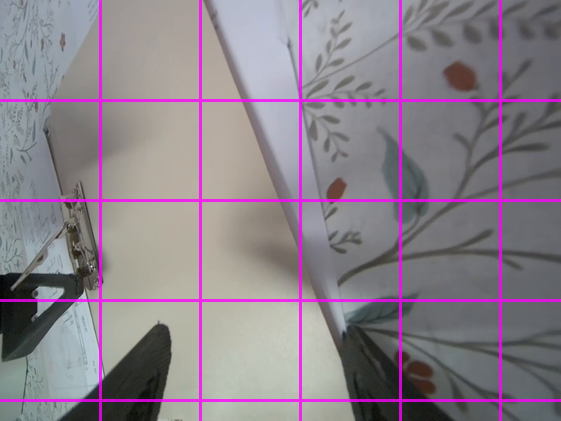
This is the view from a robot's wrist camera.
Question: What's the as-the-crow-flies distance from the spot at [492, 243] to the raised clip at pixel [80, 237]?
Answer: Approximately 294 millimetres

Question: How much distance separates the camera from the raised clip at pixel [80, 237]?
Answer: Approximately 212 millimetres

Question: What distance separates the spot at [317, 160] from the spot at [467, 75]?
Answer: Approximately 53 millimetres

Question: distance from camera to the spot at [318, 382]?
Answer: Approximately 110 millimetres

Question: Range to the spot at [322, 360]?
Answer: Approximately 108 millimetres

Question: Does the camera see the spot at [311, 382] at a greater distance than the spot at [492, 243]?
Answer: Yes

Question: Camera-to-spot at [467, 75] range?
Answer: Approximately 80 millimetres

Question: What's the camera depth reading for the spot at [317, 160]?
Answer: Approximately 104 millimetres

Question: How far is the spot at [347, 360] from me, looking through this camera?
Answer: Approximately 95 millimetres

